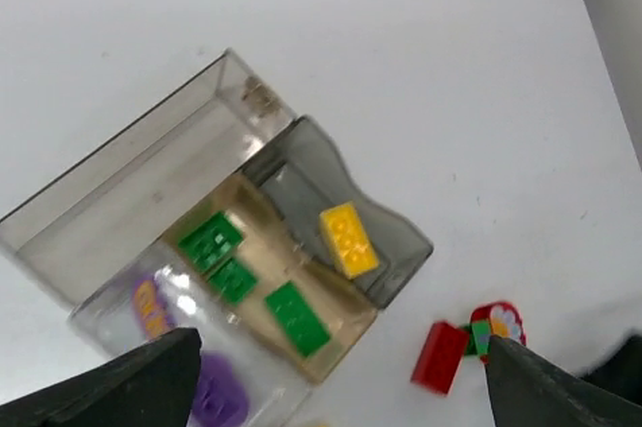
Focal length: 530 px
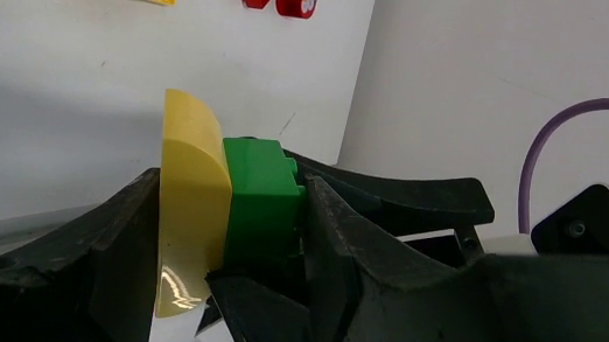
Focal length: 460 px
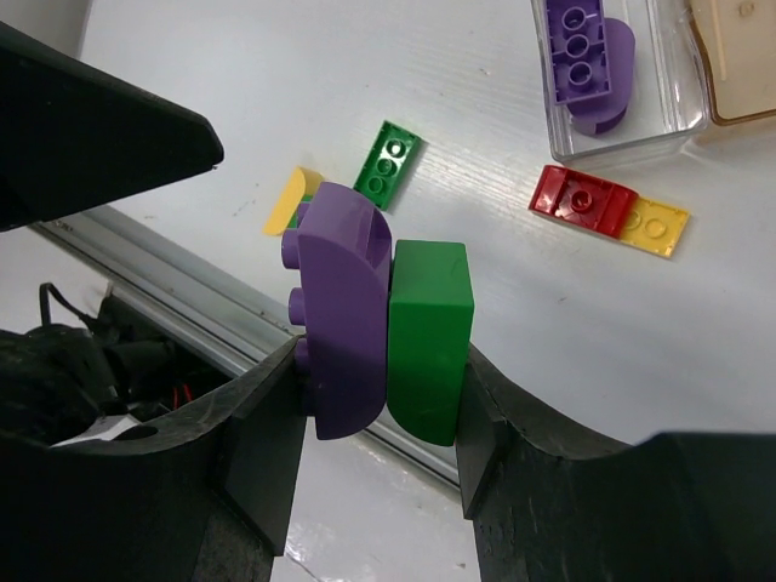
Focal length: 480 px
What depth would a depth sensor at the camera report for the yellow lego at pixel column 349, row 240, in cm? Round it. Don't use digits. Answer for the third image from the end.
Forty-seven centimetres

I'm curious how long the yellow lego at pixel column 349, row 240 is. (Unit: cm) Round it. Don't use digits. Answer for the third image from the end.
Seven centimetres

